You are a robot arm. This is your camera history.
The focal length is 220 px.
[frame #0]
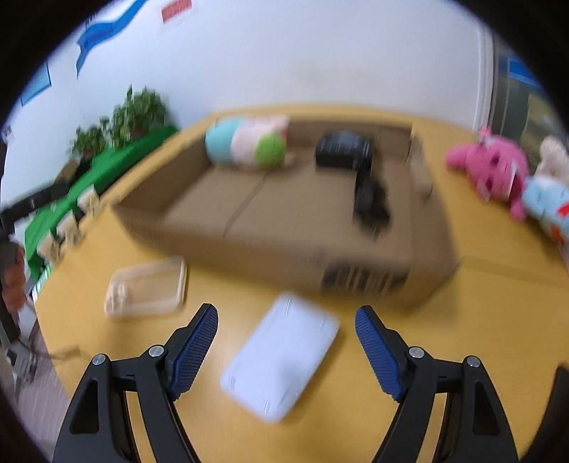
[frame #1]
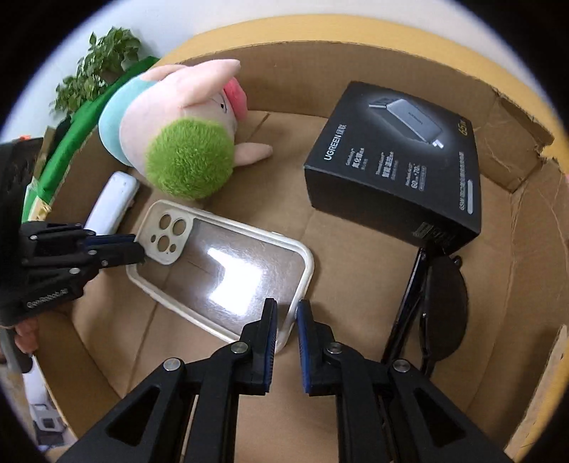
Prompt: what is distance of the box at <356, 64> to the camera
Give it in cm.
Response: ~12.8 cm

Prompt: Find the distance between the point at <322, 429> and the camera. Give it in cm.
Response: ~10.6 cm

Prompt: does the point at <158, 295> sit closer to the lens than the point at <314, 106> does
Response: yes

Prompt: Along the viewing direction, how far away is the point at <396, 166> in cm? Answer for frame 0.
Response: ~37.4 cm

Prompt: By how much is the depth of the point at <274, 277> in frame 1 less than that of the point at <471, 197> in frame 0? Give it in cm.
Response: 16.2 cm

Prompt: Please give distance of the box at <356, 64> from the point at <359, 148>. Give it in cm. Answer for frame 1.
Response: ~9.8 cm

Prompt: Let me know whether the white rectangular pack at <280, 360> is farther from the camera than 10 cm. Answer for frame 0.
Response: yes

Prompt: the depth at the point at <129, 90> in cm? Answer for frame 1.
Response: ~11.8 cm

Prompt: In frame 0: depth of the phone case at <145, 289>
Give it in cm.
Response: ~25.7 cm

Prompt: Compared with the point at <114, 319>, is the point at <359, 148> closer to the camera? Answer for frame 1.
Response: yes

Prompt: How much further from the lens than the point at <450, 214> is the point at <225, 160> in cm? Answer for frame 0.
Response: ~12.8 cm

